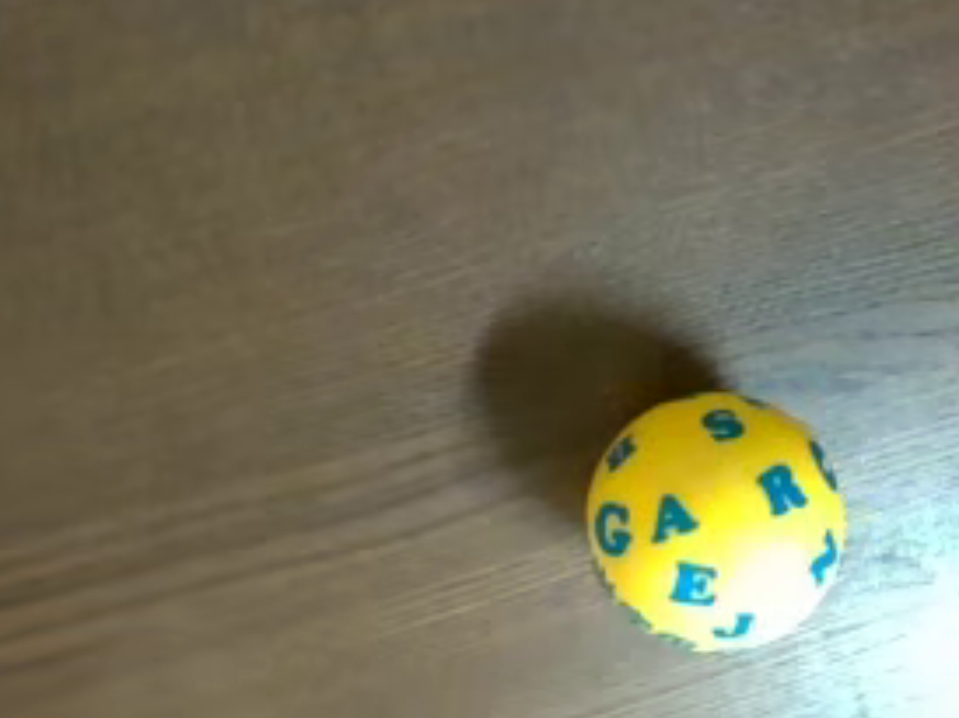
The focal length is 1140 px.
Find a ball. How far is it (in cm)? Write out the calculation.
Location: (712, 509)
Edges: (589, 521), (845, 521)
Apparent size = 845 - 589 = 256 px
True size ≈ 6.1 cm
Depth = focal length * true size / apparent size = 1140 * 6.1 / 256 = 27.2 cm
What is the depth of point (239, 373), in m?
0.31
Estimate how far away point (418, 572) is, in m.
0.32
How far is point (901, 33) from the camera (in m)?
0.31
